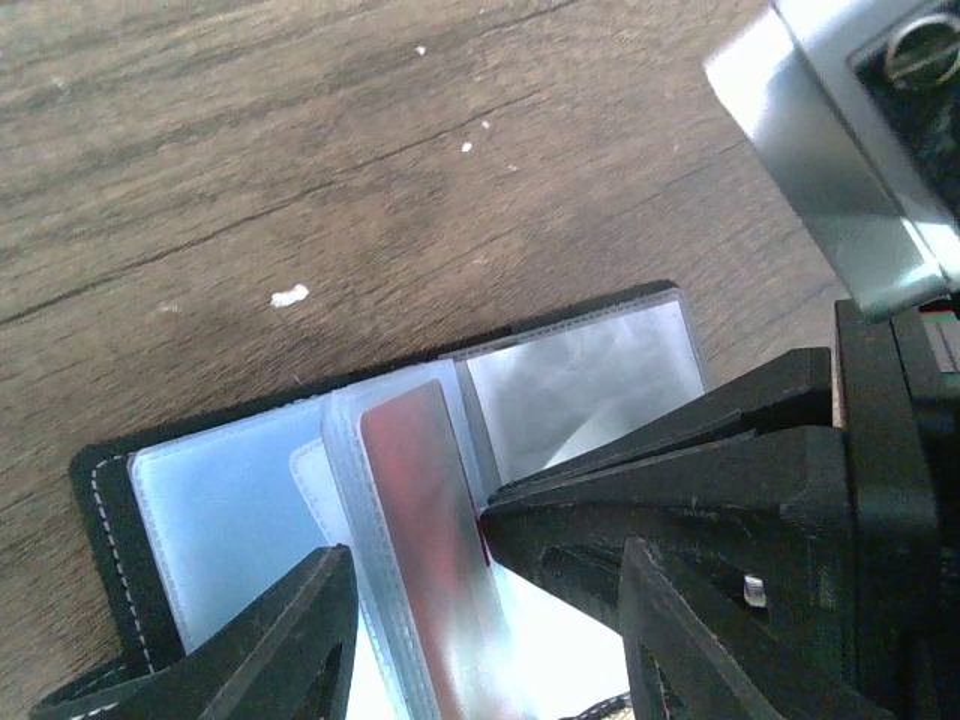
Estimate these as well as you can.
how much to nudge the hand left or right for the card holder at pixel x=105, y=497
Left 7.8cm.
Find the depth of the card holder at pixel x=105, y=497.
11.8cm.
